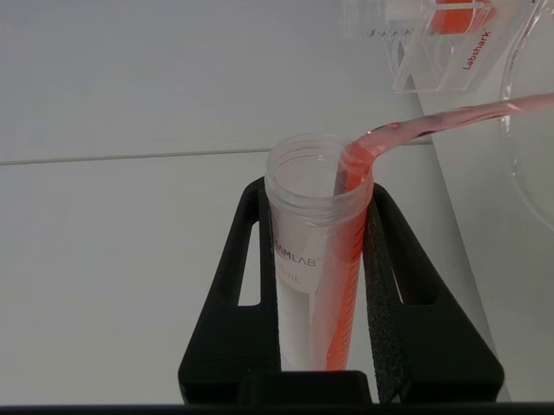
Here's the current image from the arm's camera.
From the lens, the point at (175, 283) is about 34.9 centimeters away.
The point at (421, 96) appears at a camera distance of 42.1 centimeters.
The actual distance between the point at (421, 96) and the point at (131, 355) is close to 39.9 centimeters.
